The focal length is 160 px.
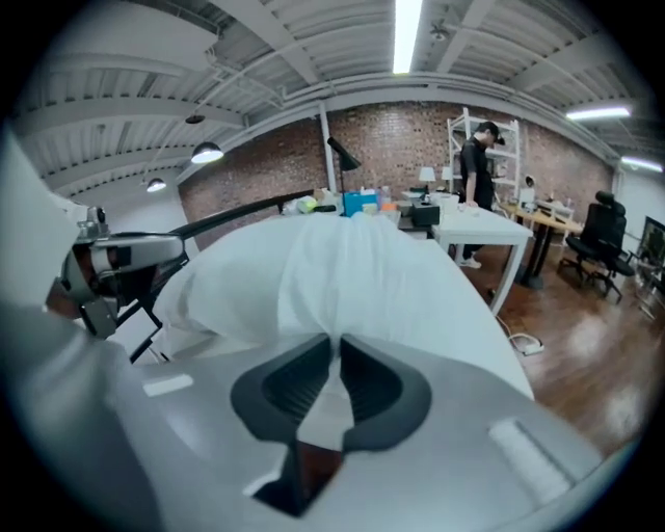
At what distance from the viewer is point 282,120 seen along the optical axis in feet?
7.906

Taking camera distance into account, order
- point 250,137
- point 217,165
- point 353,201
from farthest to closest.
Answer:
point 217,165 → point 250,137 → point 353,201

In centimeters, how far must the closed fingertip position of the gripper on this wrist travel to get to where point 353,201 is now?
109.5

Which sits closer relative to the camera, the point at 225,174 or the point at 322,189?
the point at 322,189

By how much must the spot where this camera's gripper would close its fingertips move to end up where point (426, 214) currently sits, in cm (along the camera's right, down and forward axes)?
(46.3, -27.3, 58.6)

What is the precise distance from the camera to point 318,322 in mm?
97

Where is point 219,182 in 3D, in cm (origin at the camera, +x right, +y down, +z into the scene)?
(-311.3, -209.5, 346.0)

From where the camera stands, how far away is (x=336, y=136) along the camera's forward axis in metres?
2.406

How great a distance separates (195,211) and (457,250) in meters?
6.803

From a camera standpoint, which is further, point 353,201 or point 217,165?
point 217,165

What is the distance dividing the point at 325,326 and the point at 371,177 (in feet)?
9.813

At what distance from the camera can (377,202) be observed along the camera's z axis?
109.7 centimetres

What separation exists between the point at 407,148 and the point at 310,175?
1.862m

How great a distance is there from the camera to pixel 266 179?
311.4 cm

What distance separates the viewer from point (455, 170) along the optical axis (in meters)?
2.077

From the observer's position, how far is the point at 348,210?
111.6 centimetres

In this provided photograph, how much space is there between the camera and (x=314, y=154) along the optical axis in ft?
8.690

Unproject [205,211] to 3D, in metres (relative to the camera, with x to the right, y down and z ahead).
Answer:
(-4.123, -1.528, 4.071)

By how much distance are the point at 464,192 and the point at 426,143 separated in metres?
1.662

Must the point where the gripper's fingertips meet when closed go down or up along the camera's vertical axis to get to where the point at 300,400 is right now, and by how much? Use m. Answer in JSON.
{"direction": "down", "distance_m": 0.020}

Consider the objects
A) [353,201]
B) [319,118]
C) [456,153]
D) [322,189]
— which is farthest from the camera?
[319,118]

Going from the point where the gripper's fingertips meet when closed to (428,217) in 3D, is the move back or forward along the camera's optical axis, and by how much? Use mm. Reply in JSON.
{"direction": "forward", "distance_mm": 588}

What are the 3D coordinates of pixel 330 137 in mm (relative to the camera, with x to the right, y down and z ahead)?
(-15, -617, 679)

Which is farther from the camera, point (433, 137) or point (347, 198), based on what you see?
point (433, 137)

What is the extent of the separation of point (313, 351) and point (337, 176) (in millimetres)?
3112

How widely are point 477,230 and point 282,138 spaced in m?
3.529

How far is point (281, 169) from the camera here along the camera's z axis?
294.2 cm
